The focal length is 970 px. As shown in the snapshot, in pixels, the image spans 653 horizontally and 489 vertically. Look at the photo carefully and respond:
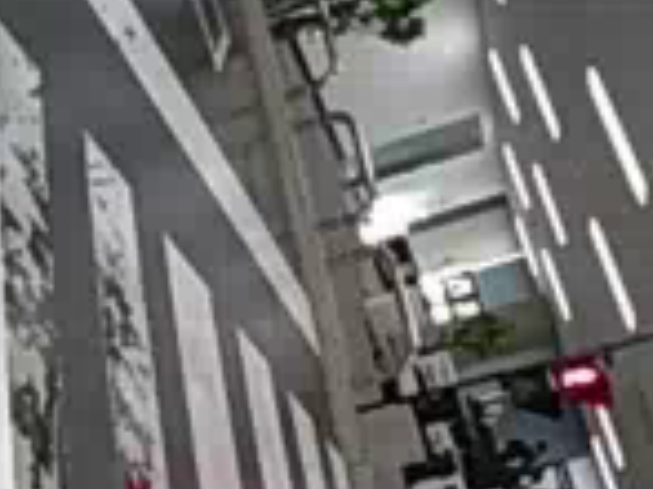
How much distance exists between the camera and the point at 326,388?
7069mm

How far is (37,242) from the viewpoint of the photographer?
2.755 m

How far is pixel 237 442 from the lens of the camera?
4199mm

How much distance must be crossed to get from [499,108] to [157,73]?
4.762 metres

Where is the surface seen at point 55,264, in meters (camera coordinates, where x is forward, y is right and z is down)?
(2.830, -0.808, 0.062)

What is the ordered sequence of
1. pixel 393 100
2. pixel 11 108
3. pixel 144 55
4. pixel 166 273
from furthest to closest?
pixel 393 100, pixel 144 55, pixel 166 273, pixel 11 108

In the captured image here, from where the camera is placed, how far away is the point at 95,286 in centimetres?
307.4

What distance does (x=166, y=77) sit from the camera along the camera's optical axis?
5095mm

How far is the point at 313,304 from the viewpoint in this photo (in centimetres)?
743.8

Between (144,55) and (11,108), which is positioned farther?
(144,55)

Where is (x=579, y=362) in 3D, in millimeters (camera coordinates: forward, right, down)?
(7016, 1806, 860)

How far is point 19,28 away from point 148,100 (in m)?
1.449

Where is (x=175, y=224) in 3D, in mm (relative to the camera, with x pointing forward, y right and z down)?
(4348, -687, -84)

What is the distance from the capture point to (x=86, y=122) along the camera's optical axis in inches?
140.38

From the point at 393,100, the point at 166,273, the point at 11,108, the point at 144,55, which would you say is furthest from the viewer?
the point at 393,100

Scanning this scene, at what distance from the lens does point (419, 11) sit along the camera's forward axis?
8.927m

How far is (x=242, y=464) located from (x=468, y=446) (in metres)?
6.459

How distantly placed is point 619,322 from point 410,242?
79.22 inches

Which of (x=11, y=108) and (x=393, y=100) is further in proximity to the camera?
(x=393, y=100)

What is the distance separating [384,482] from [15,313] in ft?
17.639

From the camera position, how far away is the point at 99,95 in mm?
3859

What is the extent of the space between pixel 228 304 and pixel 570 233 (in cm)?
459.3

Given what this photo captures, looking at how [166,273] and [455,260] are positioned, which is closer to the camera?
[166,273]
